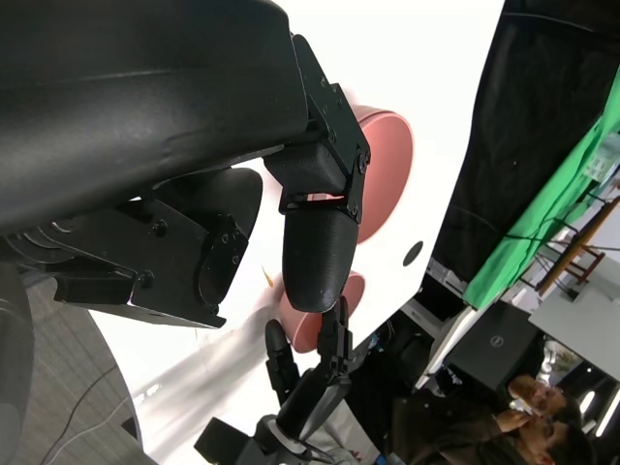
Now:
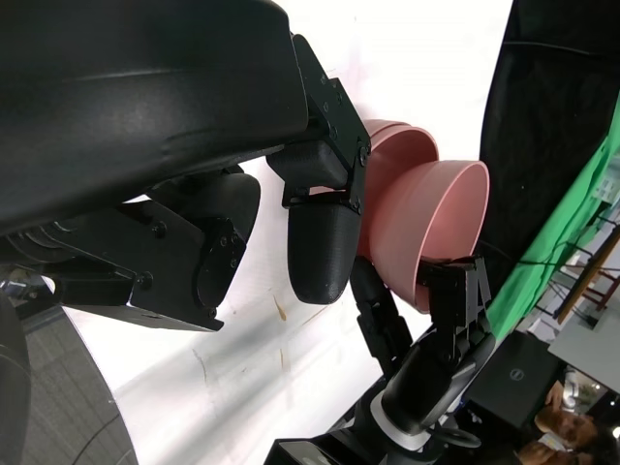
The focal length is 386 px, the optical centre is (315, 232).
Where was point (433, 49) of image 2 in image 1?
[427, 29]
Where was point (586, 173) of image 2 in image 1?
[577, 152]
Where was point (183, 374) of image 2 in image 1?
[176, 333]
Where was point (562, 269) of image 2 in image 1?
[548, 244]
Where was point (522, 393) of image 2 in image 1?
[500, 359]
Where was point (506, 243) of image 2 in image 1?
[495, 217]
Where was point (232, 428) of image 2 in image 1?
[222, 382]
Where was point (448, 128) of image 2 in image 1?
[439, 106]
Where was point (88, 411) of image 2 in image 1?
[87, 361]
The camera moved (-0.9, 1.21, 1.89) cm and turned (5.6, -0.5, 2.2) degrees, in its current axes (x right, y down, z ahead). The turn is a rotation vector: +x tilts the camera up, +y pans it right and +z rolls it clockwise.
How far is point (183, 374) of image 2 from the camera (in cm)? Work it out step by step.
Match in image 1: (176, 333)
Lens distortion: small
Without the rotation = (176, 333) rotated by (-5.6, 0.5, -2.2) degrees = (180, 380)
Parallax in y = 380 - 374 = 6 px, too small to triangulate
Estimated depth ≈ 34.0 cm
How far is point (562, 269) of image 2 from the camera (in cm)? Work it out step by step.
Match in image 1: (548, 244)
Lens distortion: small
Without the rotation = (548, 244) rotated by (-5.6, 0.5, -2.2) degrees = (555, 273)
Parallax in x = 555 - 562 = -7 px, too small to triangulate
Estimated depth ≈ 130.7 cm
